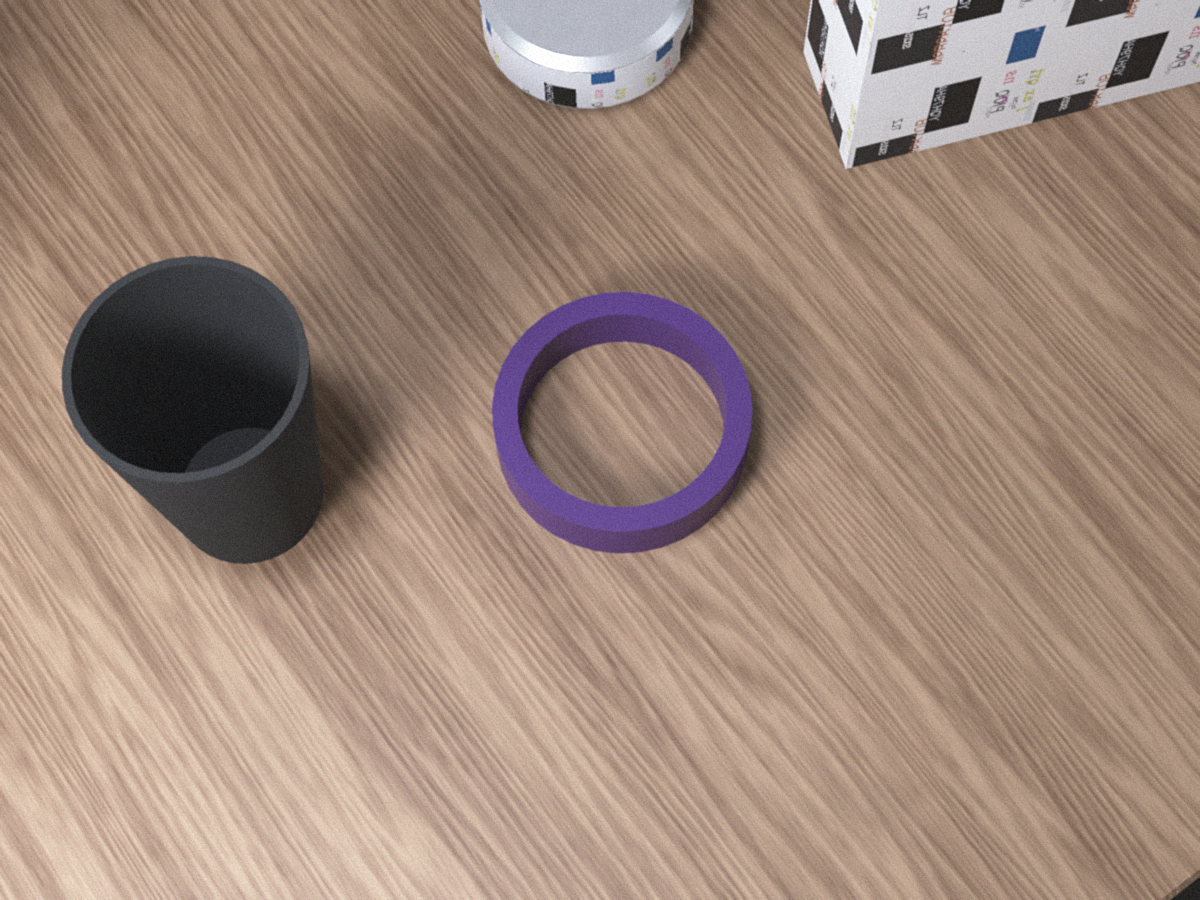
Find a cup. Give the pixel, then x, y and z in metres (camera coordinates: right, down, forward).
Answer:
(202, 403), at (-0.144, -0.017, 0.728)

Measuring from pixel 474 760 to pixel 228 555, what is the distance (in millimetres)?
115

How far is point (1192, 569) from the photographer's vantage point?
2.395 ft

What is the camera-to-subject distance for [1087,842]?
69.4 centimetres

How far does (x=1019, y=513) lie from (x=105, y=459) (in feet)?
1.076

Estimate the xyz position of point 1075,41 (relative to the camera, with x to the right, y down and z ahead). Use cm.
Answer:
(17.7, -15.2, 74.8)

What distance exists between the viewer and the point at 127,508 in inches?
29.32

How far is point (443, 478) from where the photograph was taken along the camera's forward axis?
2.452 ft

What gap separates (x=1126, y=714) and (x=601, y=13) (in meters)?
0.329

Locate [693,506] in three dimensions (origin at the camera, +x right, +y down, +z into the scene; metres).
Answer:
(0.033, 0.020, 0.716)

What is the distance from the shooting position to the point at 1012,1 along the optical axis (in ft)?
2.330

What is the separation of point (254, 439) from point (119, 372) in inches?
3.30

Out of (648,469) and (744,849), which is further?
(648,469)

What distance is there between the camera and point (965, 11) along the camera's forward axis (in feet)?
2.322

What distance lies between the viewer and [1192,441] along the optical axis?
2.455ft

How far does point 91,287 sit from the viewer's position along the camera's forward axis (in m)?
0.779

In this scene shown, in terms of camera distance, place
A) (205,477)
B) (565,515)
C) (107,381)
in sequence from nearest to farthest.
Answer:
(205,477)
(107,381)
(565,515)

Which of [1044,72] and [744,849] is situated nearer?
[744,849]
